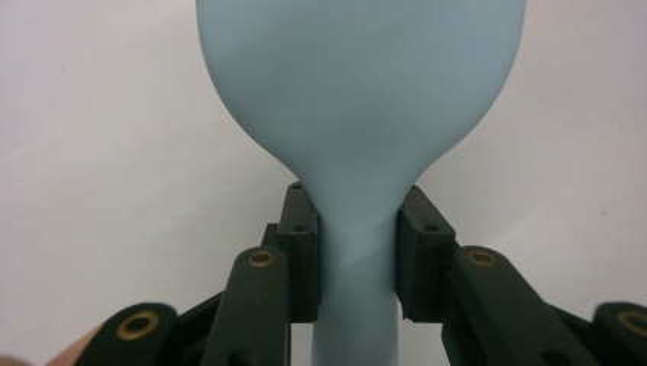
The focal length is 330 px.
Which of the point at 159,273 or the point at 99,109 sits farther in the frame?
the point at 99,109

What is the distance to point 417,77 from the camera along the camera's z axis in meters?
0.07

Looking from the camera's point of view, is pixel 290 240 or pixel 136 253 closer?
pixel 290 240

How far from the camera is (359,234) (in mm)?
84

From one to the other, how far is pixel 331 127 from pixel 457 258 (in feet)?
0.13

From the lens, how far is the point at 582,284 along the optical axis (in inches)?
6.05

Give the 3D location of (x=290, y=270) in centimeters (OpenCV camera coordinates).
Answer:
(-0.8, 2.0, 7.6)

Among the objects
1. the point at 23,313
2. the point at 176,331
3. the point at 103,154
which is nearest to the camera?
the point at 176,331

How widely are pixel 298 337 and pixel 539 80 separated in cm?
19.4

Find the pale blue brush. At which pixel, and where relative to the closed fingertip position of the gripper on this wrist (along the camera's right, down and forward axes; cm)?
(359, 115), offset (-0.2, -2.2, -4.1)

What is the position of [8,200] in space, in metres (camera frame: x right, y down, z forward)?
(-0.180, 0.010, 0.188)

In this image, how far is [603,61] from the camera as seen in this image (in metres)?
0.19

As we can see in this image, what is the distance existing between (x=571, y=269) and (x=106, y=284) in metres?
0.23

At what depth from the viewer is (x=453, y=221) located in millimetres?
167

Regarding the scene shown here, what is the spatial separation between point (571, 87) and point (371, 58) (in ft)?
0.60

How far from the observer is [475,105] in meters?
0.07

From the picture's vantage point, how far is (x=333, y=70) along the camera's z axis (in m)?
0.07

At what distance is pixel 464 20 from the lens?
65mm
